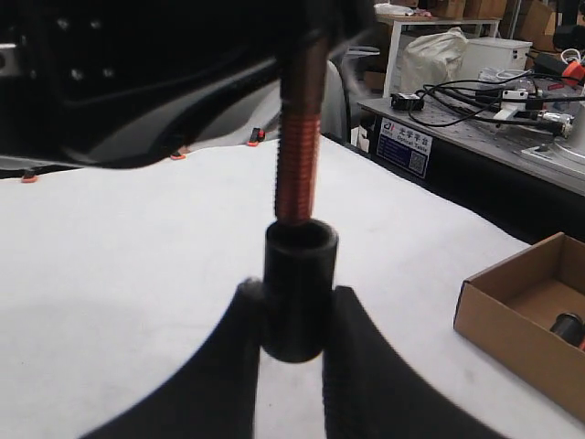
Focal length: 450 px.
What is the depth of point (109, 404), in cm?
29.4
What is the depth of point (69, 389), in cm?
30.3
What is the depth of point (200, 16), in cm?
9.2
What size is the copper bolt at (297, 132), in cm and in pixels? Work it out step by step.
Actual size ~ 4.0 cm
Endpoints: (289, 224), (306, 48)
Size in the image = sqrt((306 - 289)**2 + (224 - 48)**2) = 177 px
